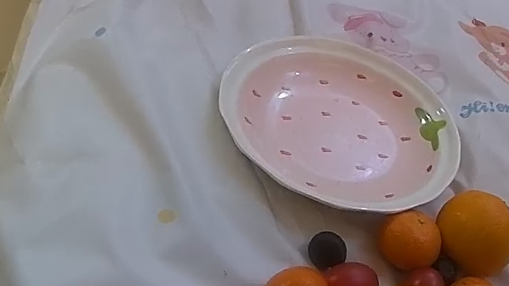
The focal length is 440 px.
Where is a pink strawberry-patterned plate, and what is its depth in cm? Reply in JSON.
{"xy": [339, 125], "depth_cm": 36.2}
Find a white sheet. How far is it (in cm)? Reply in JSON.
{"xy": [124, 209], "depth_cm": 26.1}
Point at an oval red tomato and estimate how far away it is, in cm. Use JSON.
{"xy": [351, 284], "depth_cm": 24.8}
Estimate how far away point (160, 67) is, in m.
0.348
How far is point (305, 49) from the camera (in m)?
0.392
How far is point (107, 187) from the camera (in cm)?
26.9
